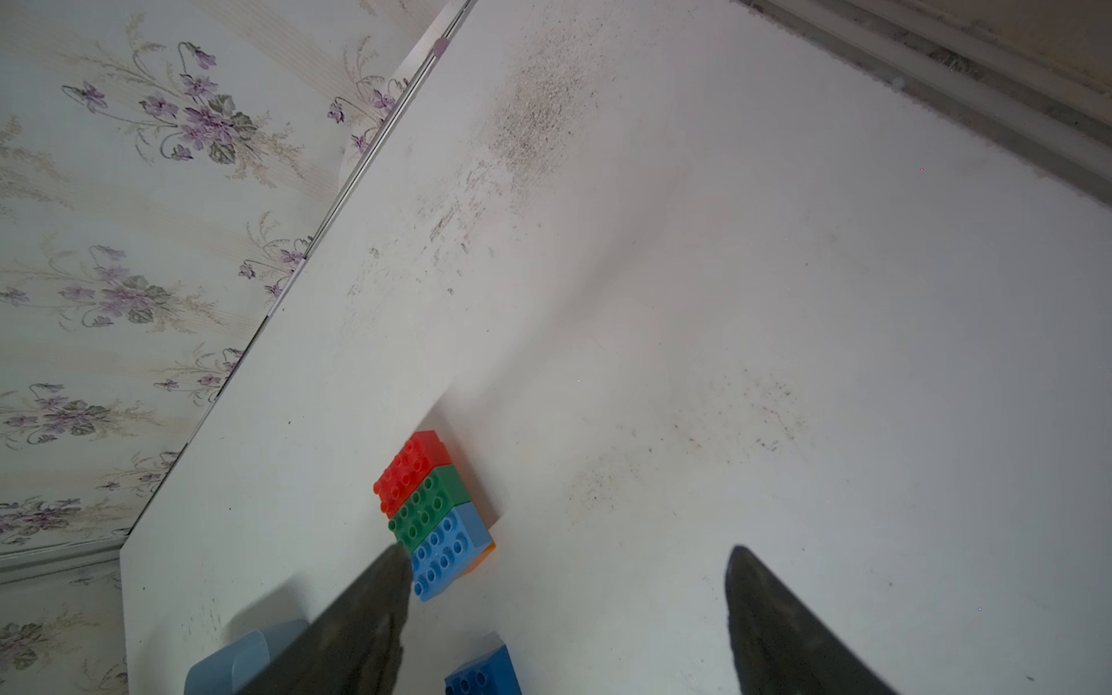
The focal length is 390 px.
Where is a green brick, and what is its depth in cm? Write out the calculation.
Location: (442, 490)
Opposite edges: (395, 535), (459, 477)
Apparent size = sqrt((459 - 395)^2 + (535 - 477)^2) = 86 px
Actual size ≈ 6.8 cm
Distance from the camera = focal length * actual size / apparent size = 390 * 6.8 / 86 = 30.8 cm
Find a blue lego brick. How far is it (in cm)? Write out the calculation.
Location: (457, 541)
Opposite edges: (428, 533), (466, 569)
Apparent size = sqrt((466 - 428)^2 + (569 - 533)^2) = 52 px
Actual size ≈ 3.7 cm
Distance from the camera = focal length * actual size / apparent size = 390 * 3.7 / 52 = 27.8 cm
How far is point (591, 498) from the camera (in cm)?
26.8
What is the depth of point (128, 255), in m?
0.446
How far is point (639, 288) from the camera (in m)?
0.272
